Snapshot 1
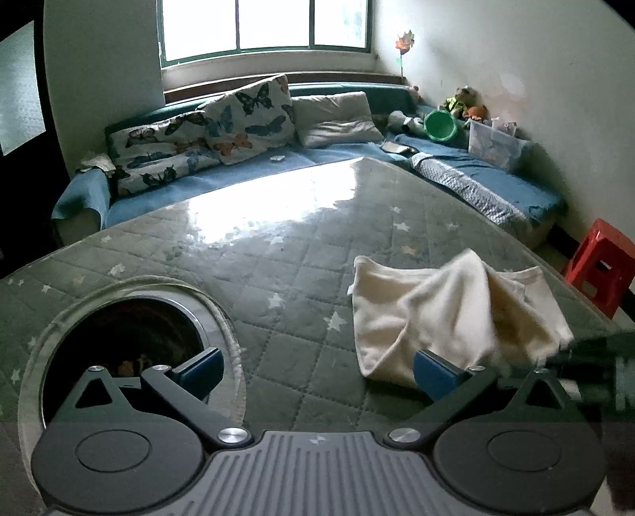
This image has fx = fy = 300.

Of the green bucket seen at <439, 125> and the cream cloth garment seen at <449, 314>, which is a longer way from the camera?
green bucket
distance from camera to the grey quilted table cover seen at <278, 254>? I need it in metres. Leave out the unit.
0.38
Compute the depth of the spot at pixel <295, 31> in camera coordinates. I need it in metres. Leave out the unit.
1.96
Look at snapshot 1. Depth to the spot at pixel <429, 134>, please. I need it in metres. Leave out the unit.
1.78
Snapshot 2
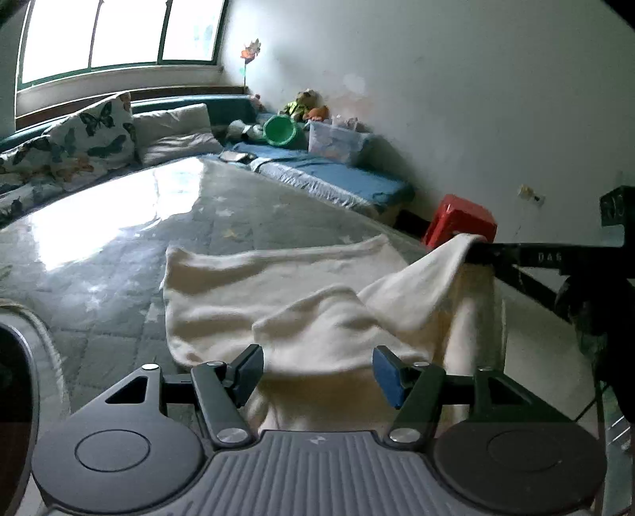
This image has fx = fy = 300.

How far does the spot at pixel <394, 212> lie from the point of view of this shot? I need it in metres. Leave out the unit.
1.69
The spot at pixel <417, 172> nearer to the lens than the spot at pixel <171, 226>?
no
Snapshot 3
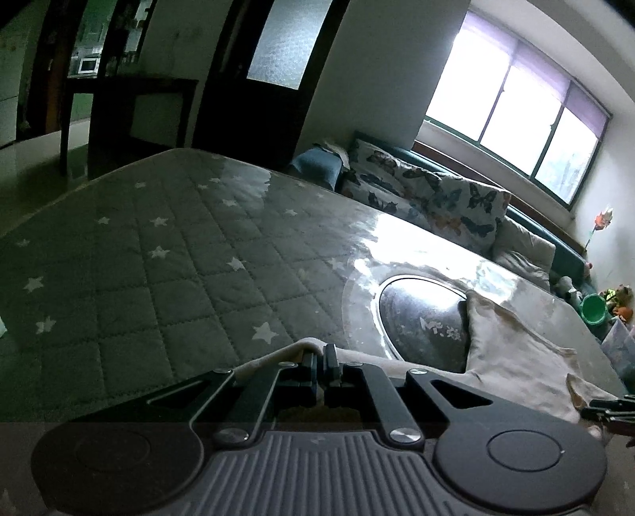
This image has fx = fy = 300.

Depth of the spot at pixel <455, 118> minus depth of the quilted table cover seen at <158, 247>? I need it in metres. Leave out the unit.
1.93
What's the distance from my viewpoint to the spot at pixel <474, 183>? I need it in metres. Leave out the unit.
1.68
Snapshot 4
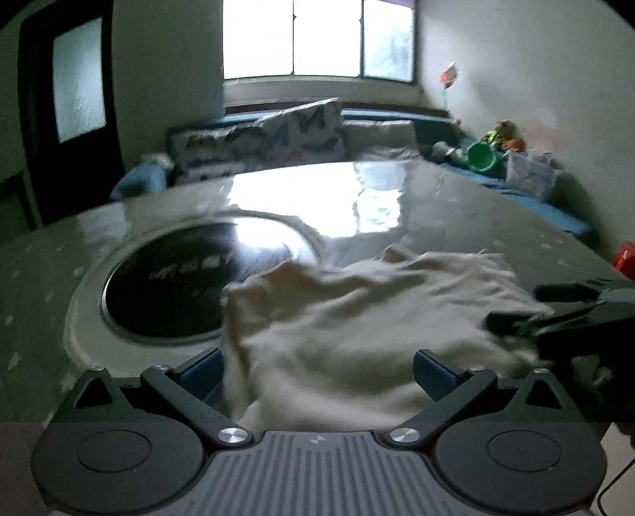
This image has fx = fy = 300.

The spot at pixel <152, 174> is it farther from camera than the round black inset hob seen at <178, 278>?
yes
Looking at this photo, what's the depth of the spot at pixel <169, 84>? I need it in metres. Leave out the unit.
1.46
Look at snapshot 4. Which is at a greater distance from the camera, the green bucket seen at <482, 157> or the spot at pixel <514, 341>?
green bucket seen at <482, 157>
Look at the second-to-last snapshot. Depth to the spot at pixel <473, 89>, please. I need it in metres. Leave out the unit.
2.02
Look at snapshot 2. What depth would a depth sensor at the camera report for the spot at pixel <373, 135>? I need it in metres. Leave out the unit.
1.73
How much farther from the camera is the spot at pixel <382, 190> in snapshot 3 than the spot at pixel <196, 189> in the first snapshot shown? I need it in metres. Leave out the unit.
0.40
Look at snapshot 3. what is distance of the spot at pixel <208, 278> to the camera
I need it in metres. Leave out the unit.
0.28
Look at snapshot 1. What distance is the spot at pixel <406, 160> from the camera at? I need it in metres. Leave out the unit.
1.55
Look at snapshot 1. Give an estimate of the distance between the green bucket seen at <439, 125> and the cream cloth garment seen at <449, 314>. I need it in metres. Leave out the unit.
2.01
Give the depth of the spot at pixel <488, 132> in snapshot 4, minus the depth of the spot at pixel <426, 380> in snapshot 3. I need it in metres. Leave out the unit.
1.88
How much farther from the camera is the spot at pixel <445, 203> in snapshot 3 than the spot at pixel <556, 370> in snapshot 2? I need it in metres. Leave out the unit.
0.59
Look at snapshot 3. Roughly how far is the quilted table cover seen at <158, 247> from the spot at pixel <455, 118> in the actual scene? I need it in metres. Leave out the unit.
2.80
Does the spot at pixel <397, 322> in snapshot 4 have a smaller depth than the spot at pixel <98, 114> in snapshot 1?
yes
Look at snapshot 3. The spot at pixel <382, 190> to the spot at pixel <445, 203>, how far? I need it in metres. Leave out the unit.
0.44
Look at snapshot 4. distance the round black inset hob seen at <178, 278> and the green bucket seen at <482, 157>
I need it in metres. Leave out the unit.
2.27
